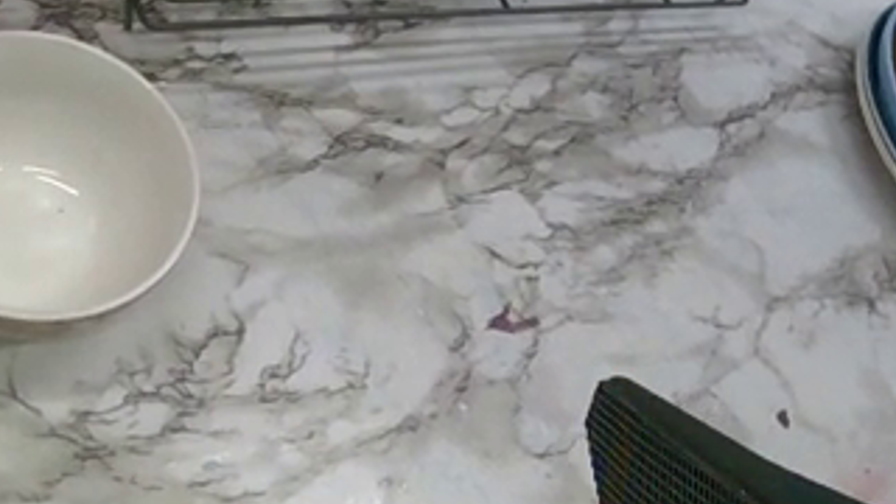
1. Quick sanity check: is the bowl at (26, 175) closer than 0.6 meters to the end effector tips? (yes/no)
yes
